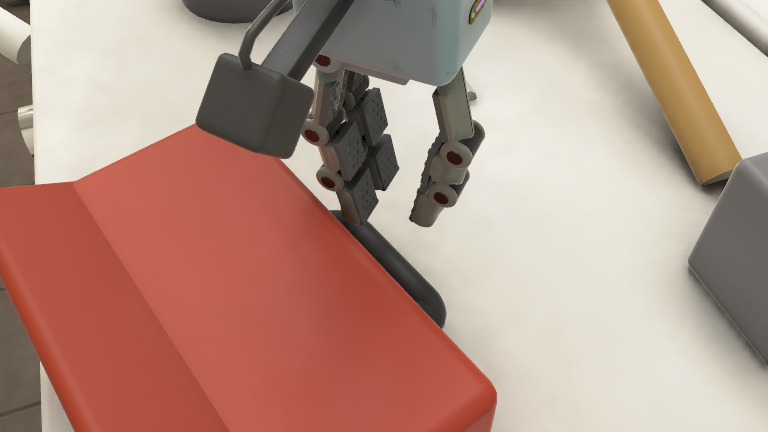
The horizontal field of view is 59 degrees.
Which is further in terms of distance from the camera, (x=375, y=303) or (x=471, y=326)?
(x=471, y=326)

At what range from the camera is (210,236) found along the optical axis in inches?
12.49

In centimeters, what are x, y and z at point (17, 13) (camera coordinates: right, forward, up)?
(-114.1, 213.1, 63.0)

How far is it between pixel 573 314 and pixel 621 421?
0.065 metres

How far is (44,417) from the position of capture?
0.361 meters

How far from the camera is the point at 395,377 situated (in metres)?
0.269

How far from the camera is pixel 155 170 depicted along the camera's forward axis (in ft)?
1.134

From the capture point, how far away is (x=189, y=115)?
510 mm

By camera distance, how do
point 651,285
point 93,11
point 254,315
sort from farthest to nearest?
1. point 93,11
2. point 651,285
3. point 254,315

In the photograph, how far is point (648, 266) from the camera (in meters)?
0.410

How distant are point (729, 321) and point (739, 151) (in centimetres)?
14.2

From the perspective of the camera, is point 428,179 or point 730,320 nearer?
point 428,179

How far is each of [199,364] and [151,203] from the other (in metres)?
0.095

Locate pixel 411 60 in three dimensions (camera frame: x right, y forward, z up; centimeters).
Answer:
(1.0, 25.2, 5.7)

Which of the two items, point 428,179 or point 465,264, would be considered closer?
point 428,179

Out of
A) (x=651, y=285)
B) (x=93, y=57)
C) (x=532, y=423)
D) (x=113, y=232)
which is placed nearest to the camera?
(x=113, y=232)

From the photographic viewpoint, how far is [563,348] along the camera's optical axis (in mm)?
377

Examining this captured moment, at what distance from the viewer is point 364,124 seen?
0.335 meters

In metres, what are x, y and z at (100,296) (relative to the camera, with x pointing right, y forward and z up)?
(-0.119, 0.288, -0.034)

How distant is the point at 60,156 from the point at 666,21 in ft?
1.414

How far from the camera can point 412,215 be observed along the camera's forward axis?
349 millimetres

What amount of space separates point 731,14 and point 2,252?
1.810 ft

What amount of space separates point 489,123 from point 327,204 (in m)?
0.135
